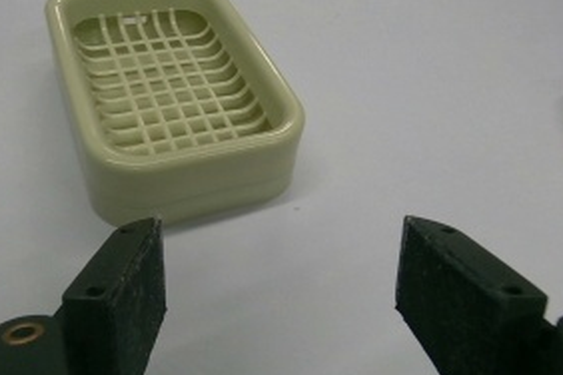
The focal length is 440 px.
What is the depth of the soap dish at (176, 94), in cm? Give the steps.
True size ≈ 8.4 cm
Opposite edges: (72, 115), (276, 69)
Apparent size = √((276 - 72)² + (115 - 69)²) = 209 px
Distance = focal length · true size / apparent size = 440 · 8.4 / 209 = 17.7 cm
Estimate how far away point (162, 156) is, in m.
0.147
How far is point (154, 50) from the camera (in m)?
0.205
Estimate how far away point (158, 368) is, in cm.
13.7
